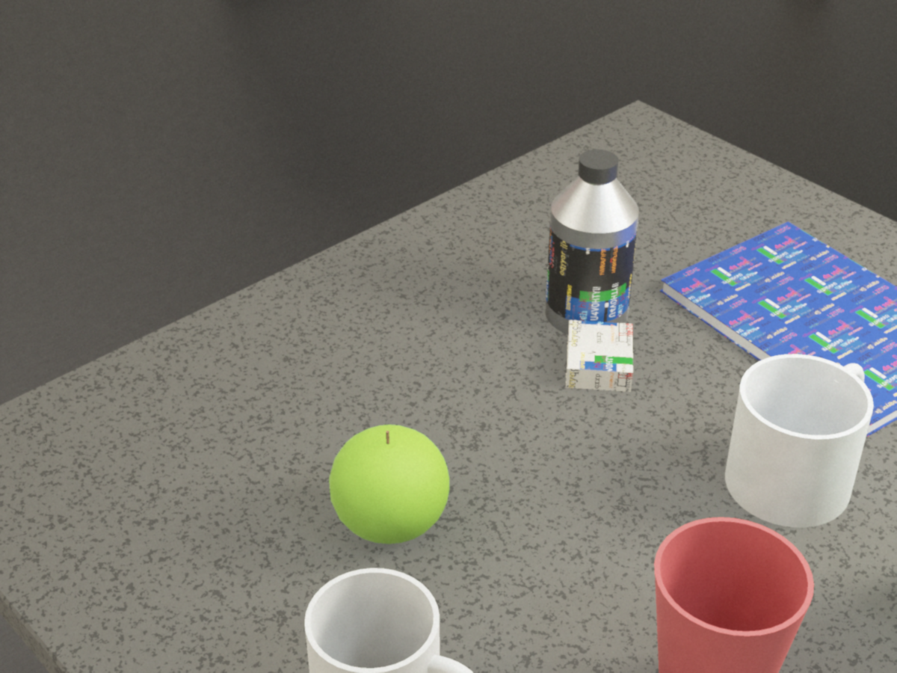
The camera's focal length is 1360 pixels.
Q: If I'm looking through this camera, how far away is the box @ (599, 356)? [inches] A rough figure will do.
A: 41 inches, roughly.
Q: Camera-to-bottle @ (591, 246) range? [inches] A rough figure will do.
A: I'd estimate 41 inches.
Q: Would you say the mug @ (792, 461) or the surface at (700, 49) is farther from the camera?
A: The surface at (700, 49) is deeper.
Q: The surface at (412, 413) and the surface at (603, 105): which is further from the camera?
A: The more distant is the surface at (603, 105).
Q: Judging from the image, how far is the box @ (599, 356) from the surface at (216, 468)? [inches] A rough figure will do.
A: roughly 12 inches
